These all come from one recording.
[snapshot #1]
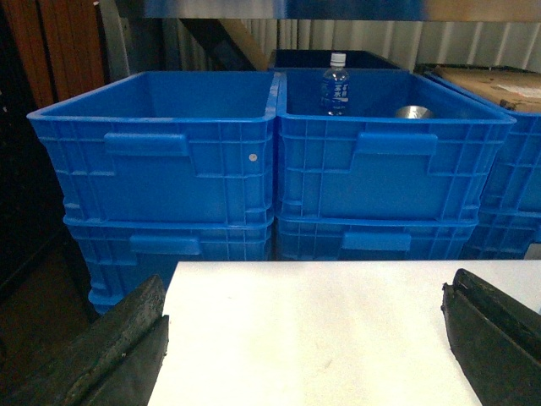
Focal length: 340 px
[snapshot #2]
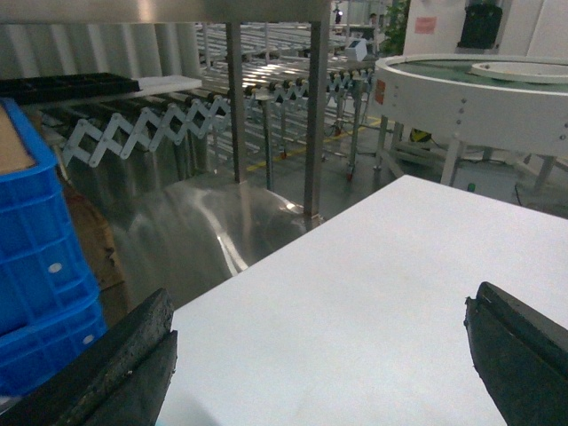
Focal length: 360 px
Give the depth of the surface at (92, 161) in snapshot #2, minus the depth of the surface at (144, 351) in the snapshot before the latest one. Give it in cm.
110
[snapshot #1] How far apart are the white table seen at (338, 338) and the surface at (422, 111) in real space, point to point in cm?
45
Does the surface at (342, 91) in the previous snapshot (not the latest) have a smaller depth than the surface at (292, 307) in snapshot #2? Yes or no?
No
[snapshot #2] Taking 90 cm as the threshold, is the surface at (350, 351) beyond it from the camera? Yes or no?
No
